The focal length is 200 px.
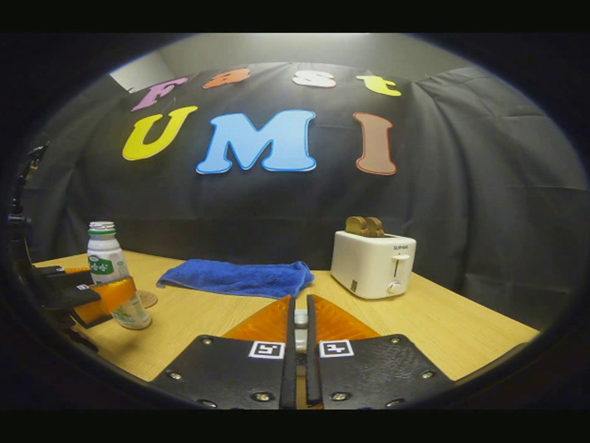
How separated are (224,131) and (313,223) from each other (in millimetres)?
451

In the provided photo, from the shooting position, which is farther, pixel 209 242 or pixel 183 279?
pixel 209 242

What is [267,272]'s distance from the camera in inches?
17.11

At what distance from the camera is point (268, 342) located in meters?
0.076

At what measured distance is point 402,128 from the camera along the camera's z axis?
59.5cm

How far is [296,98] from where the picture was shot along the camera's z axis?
23.82 inches

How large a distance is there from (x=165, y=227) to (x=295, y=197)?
17.84 inches

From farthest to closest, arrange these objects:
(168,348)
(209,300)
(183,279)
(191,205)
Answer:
(191,205) → (183,279) → (209,300) → (168,348)

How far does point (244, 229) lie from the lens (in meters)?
0.567

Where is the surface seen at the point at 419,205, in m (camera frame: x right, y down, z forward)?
(0.434, -0.067, 0.584)

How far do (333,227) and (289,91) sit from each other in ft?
2.010

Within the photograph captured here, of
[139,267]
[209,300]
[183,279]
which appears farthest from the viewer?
[139,267]

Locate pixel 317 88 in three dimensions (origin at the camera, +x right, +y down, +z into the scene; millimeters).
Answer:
(96, -610, 623)

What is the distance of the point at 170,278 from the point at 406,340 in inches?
18.18

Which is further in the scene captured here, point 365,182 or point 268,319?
point 365,182

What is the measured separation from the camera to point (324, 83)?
63.3cm

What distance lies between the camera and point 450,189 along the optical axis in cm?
51.1

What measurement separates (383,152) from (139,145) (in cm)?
92.9

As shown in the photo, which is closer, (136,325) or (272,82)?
(136,325)

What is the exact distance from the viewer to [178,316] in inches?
9.89

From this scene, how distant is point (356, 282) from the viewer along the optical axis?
0.385m

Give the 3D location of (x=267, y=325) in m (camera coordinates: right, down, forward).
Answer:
(-0.015, 0.064, 0.093)

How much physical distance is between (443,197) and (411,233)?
18.7cm
